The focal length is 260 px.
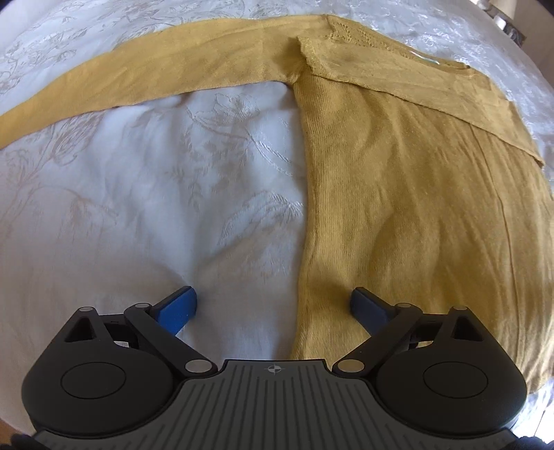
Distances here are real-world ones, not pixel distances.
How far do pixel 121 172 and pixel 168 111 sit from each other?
61 mm

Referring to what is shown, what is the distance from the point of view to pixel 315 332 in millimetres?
117

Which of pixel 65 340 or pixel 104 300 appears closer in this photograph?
pixel 65 340

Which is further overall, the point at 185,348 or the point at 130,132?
the point at 130,132

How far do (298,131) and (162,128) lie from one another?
0.100m

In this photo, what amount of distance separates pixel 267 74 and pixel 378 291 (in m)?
0.193

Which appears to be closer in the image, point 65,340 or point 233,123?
point 65,340

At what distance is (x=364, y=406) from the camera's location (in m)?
0.045

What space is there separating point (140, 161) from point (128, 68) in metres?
0.128

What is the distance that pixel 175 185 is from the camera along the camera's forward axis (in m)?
0.150

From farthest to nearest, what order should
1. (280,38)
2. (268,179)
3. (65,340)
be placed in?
(280,38) > (268,179) > (65,340)

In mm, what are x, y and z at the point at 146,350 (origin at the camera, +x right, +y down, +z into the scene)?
(-42, 40, 71)

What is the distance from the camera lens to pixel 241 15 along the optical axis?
23.5 cm

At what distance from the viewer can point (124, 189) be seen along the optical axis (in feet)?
0.478

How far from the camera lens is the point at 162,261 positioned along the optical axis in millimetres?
133

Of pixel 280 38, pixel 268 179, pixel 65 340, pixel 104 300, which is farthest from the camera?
pixel 280 38

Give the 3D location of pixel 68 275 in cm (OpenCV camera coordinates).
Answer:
(-12.3, 2.7, 11.6)

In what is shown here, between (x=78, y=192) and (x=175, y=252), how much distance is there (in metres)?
0.089

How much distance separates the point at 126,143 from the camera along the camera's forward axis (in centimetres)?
15.8

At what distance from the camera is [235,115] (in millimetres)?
174

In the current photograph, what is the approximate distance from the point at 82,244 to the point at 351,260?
16.1 cm

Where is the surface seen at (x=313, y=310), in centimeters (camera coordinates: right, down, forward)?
(2.0, 4.0, 12.3)

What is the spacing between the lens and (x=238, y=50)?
0.676ft
